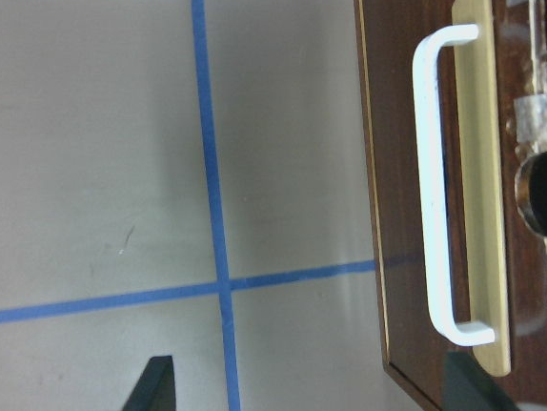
estimated 3D distance, point (334, 188) to point (403, 306): 11 centimetres.
point (399, 347)–point (398, 226) distance: 11 centimetres.
point (358, 25) distance from lens: 37 centimetres.
point (387, 307) distance from viewpoint: 38 centimetres.
point (399, 347) depth: 37 centimetres.
point (334, 188) distance from lens: 38 centimetres.
distance point (89, 314) to point (387, 307): 25 centimetres.
